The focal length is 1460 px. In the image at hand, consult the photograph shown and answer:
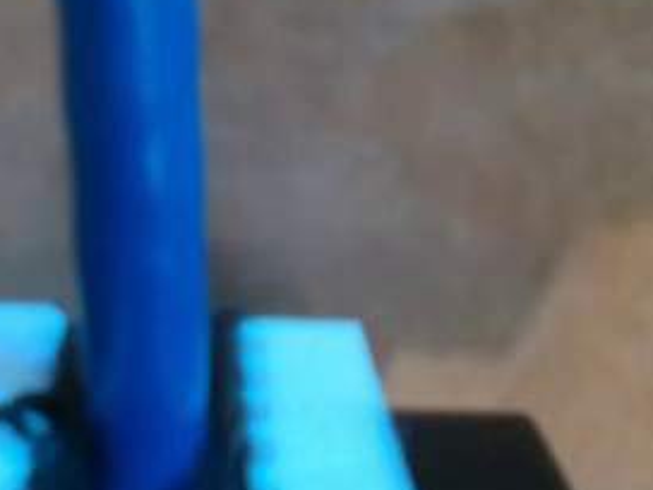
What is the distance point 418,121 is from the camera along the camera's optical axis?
0.133 meters

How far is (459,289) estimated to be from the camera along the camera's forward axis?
0.140 meters

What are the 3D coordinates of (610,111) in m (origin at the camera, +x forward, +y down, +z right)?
(0.133, -0.011, 0.025)

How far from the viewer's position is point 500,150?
0.134 meters

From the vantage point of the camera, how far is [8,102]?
132mm

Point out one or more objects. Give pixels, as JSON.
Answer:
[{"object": "cable", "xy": [128, 138]}]

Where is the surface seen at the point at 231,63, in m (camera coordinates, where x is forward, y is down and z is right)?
(0.131, -0.016, -0.008)

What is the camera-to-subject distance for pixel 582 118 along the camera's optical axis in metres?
0.133

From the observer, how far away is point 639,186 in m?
0.136

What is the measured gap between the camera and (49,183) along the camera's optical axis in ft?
0.444

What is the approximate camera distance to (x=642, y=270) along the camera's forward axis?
0.139 m
